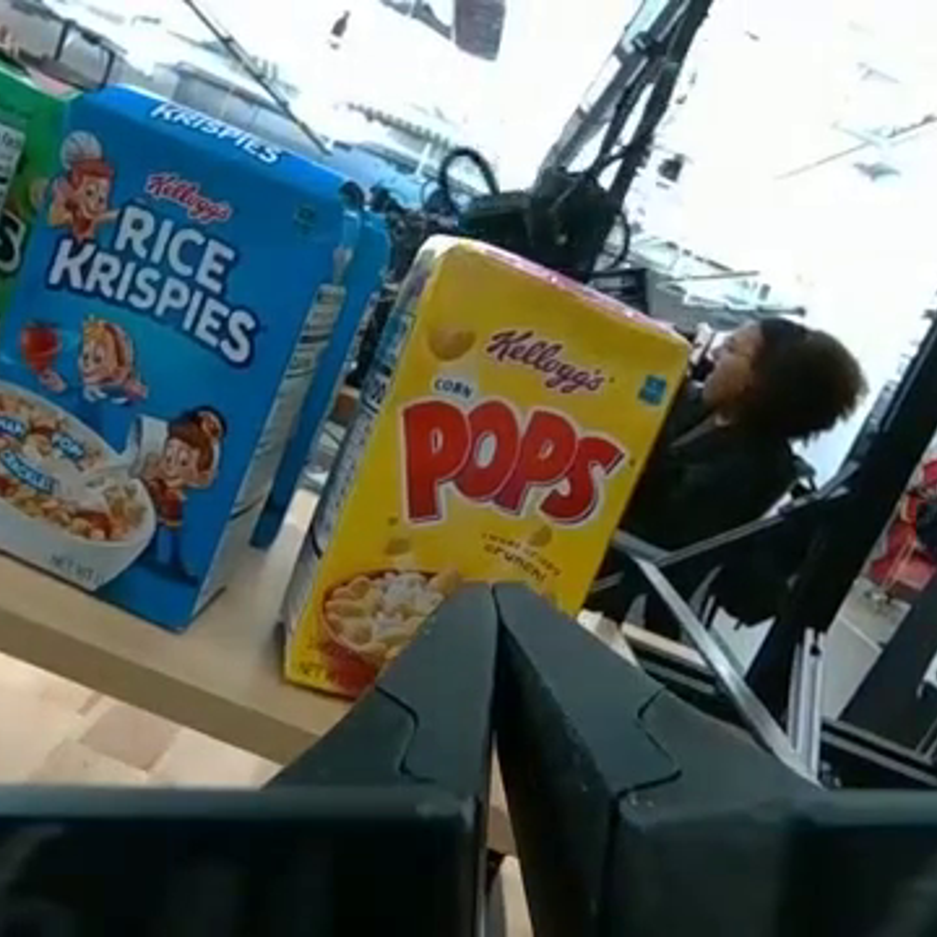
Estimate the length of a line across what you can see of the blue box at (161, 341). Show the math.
True size ≈ 12.6 cm
Edge pixels: (84, 587), (229, 128)
Size in the image = √((229 − 84)² + (587 − 128)²) = 481 px
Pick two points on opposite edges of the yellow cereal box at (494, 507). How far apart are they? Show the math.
True size ≈ 7.8 cm
Edge pixels: (343, 442), (601, 554)
Size in the image = √((601 − 343)² + (554 − 442)²) = 281 px
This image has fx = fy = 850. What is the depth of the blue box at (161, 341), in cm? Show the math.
Depth = focal length × true size / size in the image = 850 × 12.6 / 481 = 22.3 cm
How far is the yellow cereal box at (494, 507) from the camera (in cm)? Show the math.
Depth = focal length × true size / size in the image = 850 × 7.8 / 281 = 23.6 cm
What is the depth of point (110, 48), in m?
4.548
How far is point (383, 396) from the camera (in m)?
0.216
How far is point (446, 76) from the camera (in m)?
4.358
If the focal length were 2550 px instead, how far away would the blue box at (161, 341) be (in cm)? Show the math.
Depth = focal length × true size / size in the image = 2550 × 12.6 / 481 = 66.8 cm
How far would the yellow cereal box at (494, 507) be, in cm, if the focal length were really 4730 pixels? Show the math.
Depth = focal length × true size / size in the image = 4730 × 7.8 / 281 = 131.3 cm
